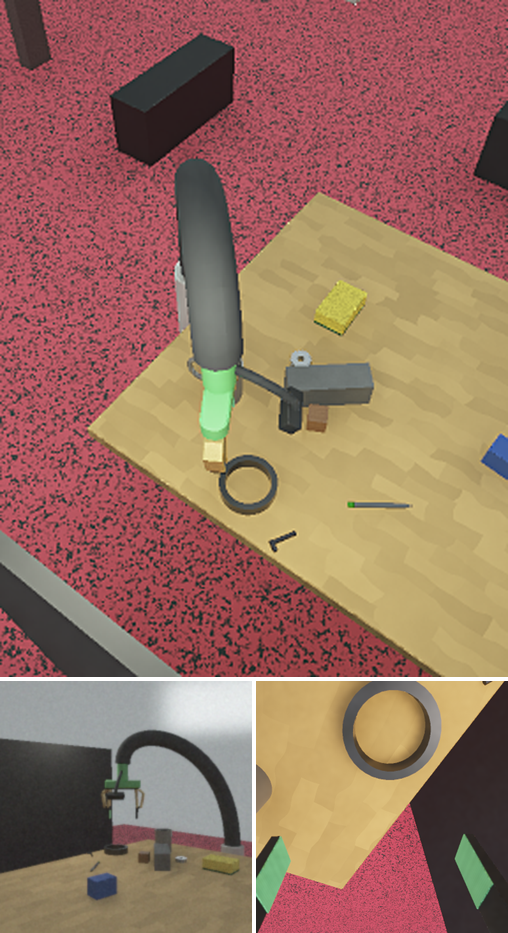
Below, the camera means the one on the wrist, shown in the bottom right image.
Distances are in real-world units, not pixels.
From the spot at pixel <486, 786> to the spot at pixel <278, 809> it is 19.5 inches.
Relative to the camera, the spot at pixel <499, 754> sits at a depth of 20.7 inches.
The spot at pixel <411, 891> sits 69.8 inches from the camera.
